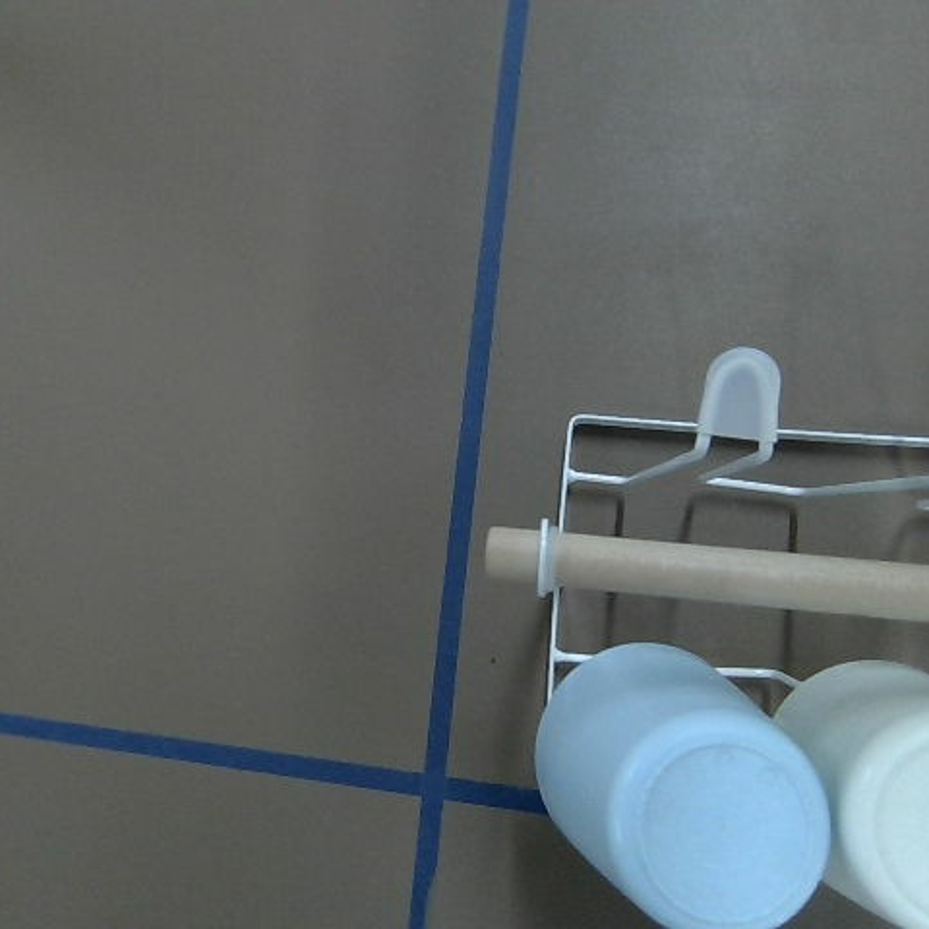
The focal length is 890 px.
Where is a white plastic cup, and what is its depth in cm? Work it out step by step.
Pixel: (672, 782)
Opposite edges: (604, 872), (761, 715)
Size in the image = √((761 − 604)² + (872 − 715)²) = 222 px
Physical size ≈ 5.9 cm
Distance from the camera = focal length × physical size / size in the image = 890 × 5.9 / 222 = 23.7 cm
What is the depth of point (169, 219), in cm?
45.3
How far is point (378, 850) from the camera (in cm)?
39.3
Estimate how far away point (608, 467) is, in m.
0.397
